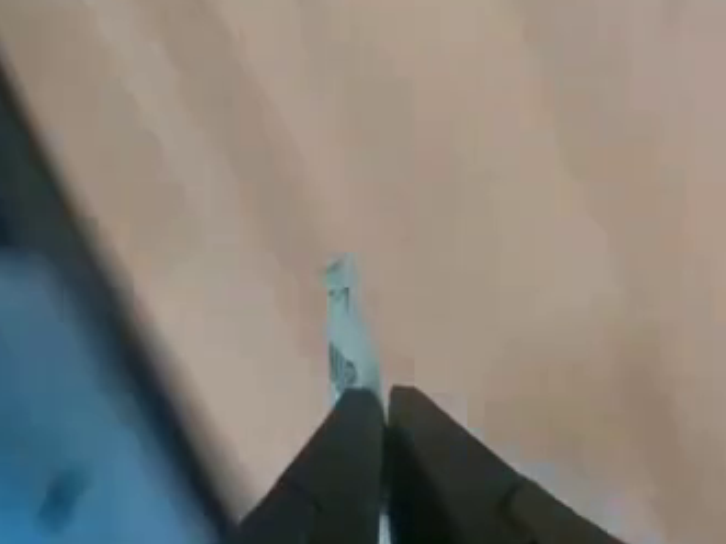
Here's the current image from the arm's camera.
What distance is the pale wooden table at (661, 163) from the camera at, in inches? 9.9 inches.
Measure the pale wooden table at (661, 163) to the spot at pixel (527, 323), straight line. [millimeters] 73 millimeters.
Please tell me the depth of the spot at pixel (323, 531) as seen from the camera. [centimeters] 6.1 centimeters.
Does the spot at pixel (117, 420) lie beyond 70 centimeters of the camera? Nope.
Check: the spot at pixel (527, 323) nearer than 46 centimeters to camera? Yep.
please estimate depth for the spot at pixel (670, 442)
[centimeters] 27.6 centimeters.
